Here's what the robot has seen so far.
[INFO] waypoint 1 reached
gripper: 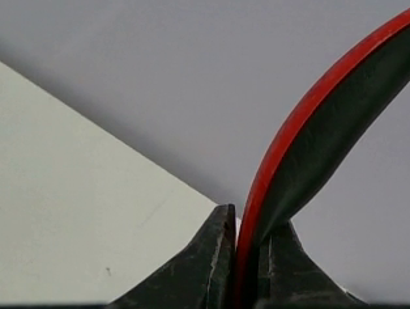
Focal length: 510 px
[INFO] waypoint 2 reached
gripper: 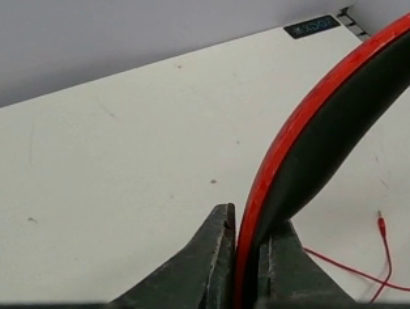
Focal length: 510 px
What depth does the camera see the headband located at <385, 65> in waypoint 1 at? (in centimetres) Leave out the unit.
11.6
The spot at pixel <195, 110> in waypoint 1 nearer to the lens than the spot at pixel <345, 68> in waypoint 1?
no
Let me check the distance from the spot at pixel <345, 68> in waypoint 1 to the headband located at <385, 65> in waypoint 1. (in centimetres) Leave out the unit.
0.9
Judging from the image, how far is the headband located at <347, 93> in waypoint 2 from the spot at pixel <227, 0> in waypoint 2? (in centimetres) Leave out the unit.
67.3
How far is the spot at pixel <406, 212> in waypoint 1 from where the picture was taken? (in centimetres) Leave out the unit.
71.9
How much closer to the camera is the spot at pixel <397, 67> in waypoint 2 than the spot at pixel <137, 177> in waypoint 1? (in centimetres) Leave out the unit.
54.7
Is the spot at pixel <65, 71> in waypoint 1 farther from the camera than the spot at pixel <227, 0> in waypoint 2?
no
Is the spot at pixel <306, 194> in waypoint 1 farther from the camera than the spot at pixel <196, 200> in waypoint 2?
no
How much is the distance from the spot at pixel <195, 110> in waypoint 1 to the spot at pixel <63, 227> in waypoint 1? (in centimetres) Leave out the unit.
20.1
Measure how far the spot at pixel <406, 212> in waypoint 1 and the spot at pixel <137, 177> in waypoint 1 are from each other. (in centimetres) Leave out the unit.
38.6
